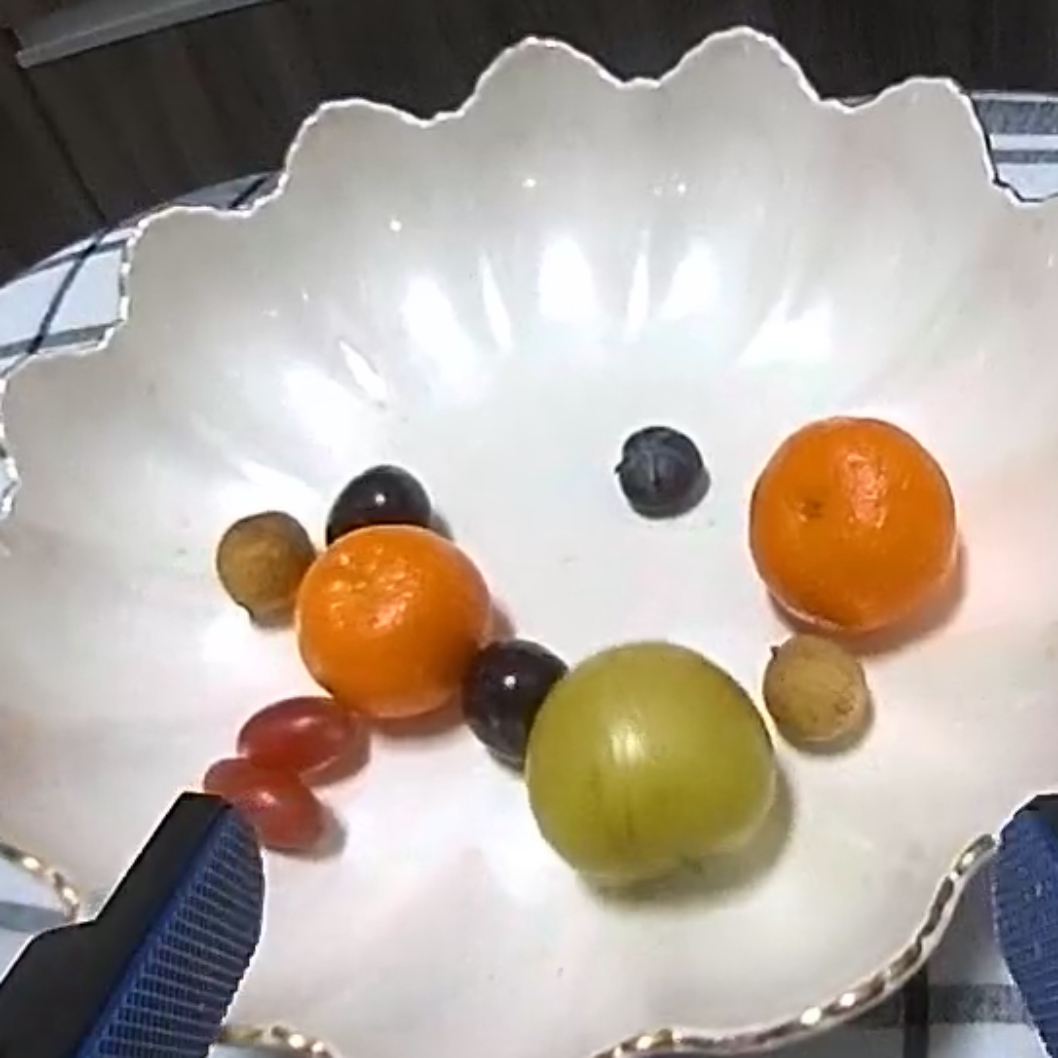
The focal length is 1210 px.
(1) To get the green-yellow fruit @ (647, 766) sliding away from the small brown round fruit @ (809, 686), which side of it do I hit, right or left, camera view?
1) left
2) right
Solution: 2
(2) Splitting the picture with one vertical line so the dark purple grape @ (507, 686) and the small brown round fruit @ (809, 686) land on different sides, which side gets the dark purple grape @ (507, 686): right or left?
1) right
2) left
Solution: 2
